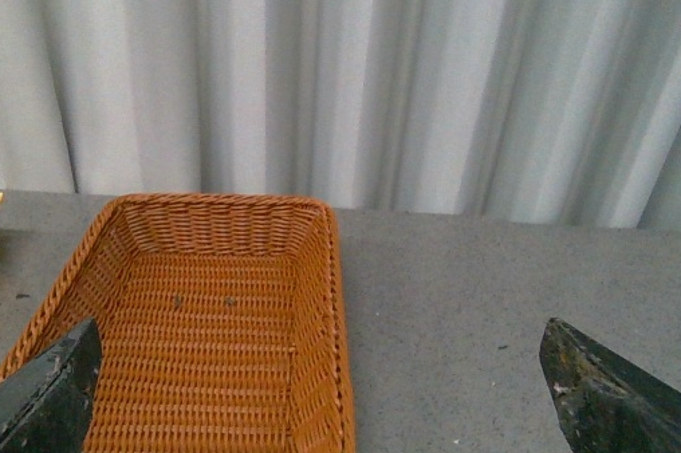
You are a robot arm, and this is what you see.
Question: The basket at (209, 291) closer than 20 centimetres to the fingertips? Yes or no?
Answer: no

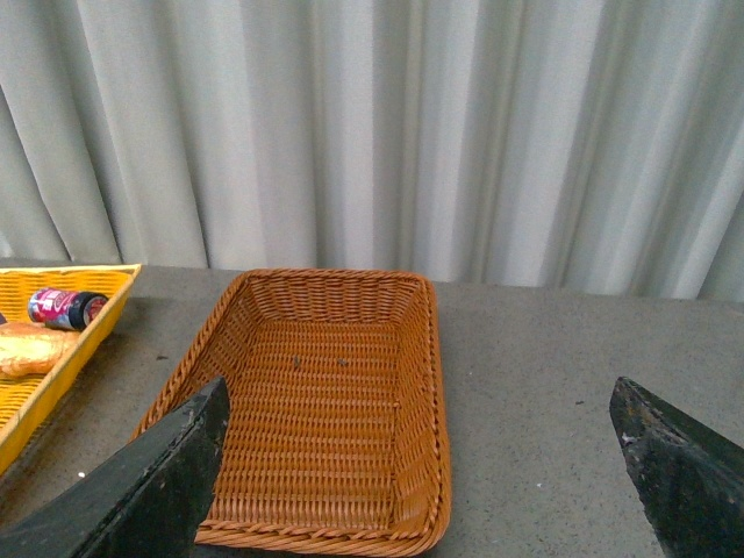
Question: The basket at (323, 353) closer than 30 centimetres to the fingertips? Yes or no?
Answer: no

